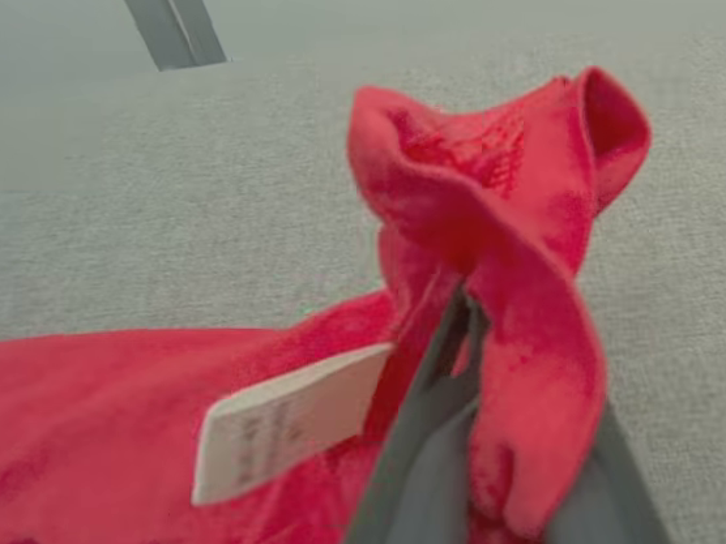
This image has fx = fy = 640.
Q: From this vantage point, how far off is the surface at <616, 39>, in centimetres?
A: around 33.9 cm
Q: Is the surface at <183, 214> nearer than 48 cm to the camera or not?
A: yes
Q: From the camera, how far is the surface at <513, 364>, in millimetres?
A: around 77 mm
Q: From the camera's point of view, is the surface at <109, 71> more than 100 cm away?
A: no
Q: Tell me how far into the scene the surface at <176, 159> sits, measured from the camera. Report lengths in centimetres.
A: around 31.9 cm
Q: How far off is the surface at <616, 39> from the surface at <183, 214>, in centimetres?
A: around 24.6 cm
